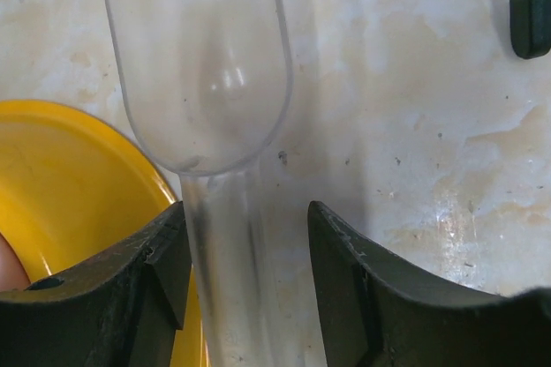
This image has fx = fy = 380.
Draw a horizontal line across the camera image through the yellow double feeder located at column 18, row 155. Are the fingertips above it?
no
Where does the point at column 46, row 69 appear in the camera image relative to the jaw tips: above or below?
above
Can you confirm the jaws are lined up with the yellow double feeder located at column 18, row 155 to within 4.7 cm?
no
